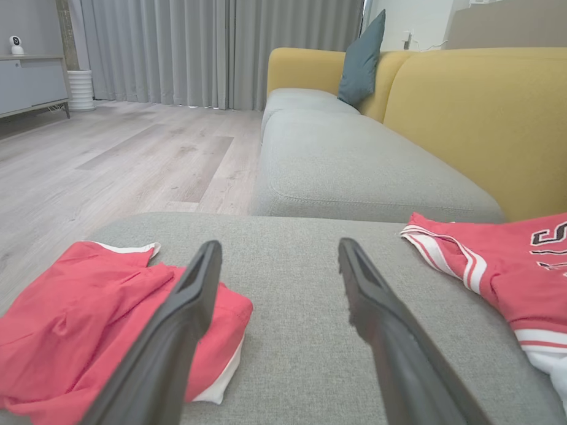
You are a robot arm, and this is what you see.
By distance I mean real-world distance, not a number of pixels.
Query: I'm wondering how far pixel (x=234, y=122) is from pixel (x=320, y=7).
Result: roughly 1.60 m
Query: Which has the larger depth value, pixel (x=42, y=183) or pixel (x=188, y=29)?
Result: pixel (x=188, y=29)
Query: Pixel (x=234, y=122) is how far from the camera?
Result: roughly 2.90 m
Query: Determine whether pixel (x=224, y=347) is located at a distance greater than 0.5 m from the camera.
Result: no
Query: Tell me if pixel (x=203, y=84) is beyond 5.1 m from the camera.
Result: no
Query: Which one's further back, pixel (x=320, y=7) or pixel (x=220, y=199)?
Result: pixel (x=320, y=7)
